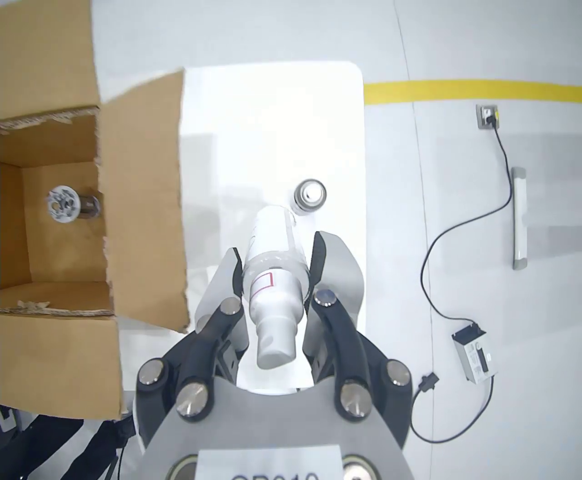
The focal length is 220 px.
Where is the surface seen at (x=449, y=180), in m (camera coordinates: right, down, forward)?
(0.721, -0.264, 0.974)

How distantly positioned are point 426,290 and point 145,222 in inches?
42.86

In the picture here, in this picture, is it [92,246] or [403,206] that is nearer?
[92,246]

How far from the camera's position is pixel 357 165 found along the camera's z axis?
39.7 centimetres

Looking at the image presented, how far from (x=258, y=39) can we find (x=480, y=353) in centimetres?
171.4

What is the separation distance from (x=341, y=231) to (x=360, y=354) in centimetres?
34.7

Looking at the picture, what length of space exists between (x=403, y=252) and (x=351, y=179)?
707mm

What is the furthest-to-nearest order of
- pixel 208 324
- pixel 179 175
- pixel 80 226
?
pixel 80 226 → pixel 179 175 → pixel 208 324

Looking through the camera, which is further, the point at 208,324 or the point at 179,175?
the point at 179,175

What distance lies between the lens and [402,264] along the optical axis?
0.964 meters

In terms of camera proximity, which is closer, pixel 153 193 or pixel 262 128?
pixel 153 193

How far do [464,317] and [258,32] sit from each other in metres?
1.605

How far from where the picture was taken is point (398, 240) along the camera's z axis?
37.93 inches

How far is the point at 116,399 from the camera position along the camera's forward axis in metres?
0.231

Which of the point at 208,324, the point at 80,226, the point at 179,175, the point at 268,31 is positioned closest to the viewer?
the point at 208,324

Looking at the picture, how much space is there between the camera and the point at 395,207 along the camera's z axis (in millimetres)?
963

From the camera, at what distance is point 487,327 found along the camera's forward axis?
0.982 metres

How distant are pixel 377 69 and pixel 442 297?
107.5cm

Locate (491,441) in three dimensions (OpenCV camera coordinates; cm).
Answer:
(101.7, 101.9, 99.8)

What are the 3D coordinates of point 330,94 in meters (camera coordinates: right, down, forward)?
(0.073, -0.260, 0.386)

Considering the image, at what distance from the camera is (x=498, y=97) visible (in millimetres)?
988

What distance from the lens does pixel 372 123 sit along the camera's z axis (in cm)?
96.1

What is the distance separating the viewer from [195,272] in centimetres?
39.8
